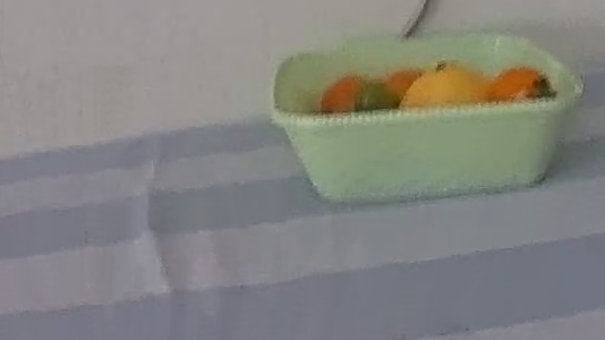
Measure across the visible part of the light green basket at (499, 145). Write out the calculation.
Real span ~ 15.5 cm
Opposite edges: (278, 125), (571, 108)
Span in pixels = sqrt((571 - 278)**2 + (125 - 108)**2) = 293 px
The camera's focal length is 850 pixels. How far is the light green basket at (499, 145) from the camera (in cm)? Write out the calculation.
Depth = focal length * real span / span in pixels = 850 * 15.5 / 293 = 45.0 cm
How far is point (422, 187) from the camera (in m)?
0.45
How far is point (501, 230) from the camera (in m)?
0.41
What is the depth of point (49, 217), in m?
0.49
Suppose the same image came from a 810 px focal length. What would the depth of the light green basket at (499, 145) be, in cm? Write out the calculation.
Depth = focal length * real span / span in pixels = 810 * 15.5 / 293 = 42.8 cm
